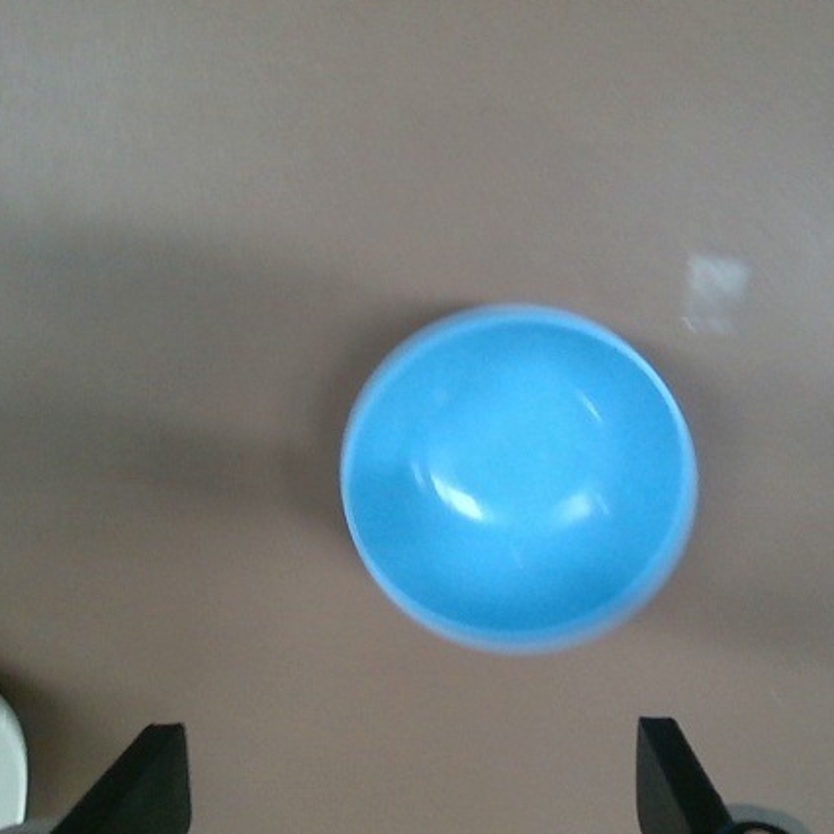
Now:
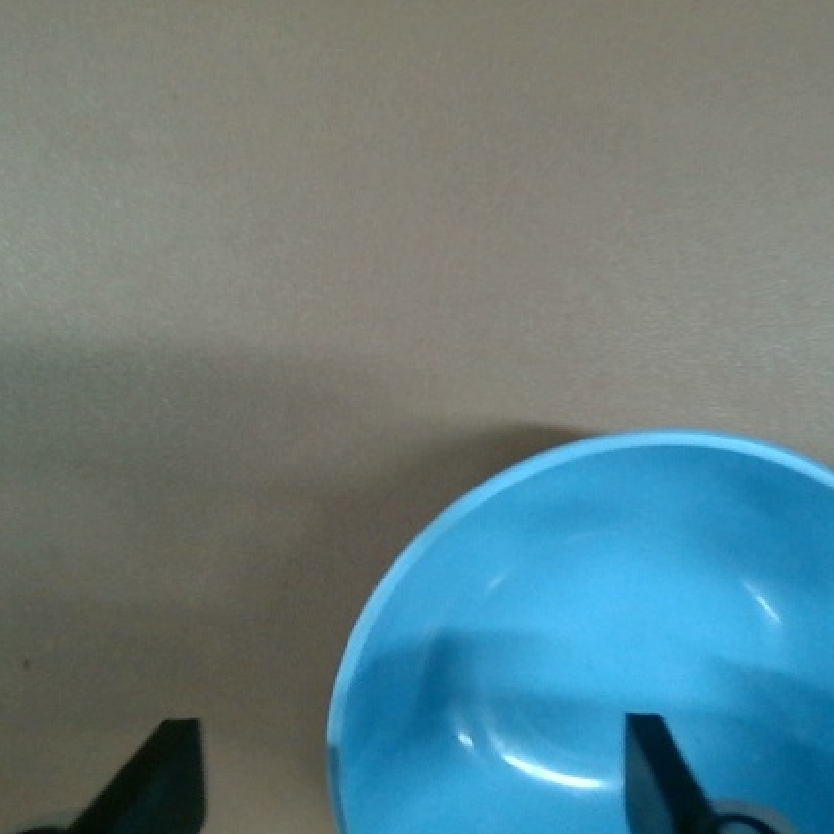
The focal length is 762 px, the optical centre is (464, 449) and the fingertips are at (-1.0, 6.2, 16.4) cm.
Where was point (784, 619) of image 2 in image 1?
[602, 427]
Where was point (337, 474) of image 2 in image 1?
[348, 329]
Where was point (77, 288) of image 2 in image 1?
[198, 206]
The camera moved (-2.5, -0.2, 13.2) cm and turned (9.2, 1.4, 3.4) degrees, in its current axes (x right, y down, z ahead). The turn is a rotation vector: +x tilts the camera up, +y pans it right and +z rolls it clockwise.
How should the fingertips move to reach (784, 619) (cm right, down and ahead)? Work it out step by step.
In image 1: (602, 427)
Lens distortion: small
With the camera's turn undone = (602, 427) rotated by (-9.2, -1.4, -3.4) degrees = (586, 542)
Shift in x = 586 - 784 = -198 px
Pixels from centre = 586 - 464 = 122 px
Depth = (focal length × move right - pixels from centre × move ahead) / shift = (762 × (-2.5) - 122 × 13.2) / (-198) = (-1905 - 1610.4) / (-198) = -3515.4 / (-198) = 17.8 cm
Right of the camera = (x - centre x) × depth / focal length = (784 - 464) × 17.8 / 762 = 7.5 cm
Down from the camera = (y - centre y) × depth / focal length = (619 - 449) × 17.8 / 762 = 4.0 cm
Offset = (right, down, depth) - fingertips = (7.5, 4.0, 17.8) - (-1.0, 6.2, 16.4) = (8.5, -2.2, 1.4) cm
Between the fingers? no
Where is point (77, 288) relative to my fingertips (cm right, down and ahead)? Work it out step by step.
In image 1: (198, 206)
Lens distortion: small
With the camera's turn undone = (198, 206) rotated by (-9.2, -1.4, -3.4) degrees = (177, 350)
Shift in x = 177 - 77 = 100 px
Pixels from centre = 177 - 464 = -287 px
Depth = (focal length × move right - pixels from centre × move ahead) / shift = (762 × (-2.5) - (-287) × 13.2) / 100 = (-1905 - (-3788.4)) / 100 = 1883.4 / 100 = 18.8 cm
Right of the camera = (x - centre x) × depth / focal length = (77 - 464) × 18.8 / 762 = -9.5 cm
Down from the camera = (y - centre y) × depth / focal length = (288 - 449) × 18.8 / 762 = -4.0 cm
Offset = (right, down, depth) - fingertips = (-9.5, -4.0, 18.8) - (-1.0, 6.2, 16.4) = (-8.5, -10.2, 2.4) cm
Between the fingers? no
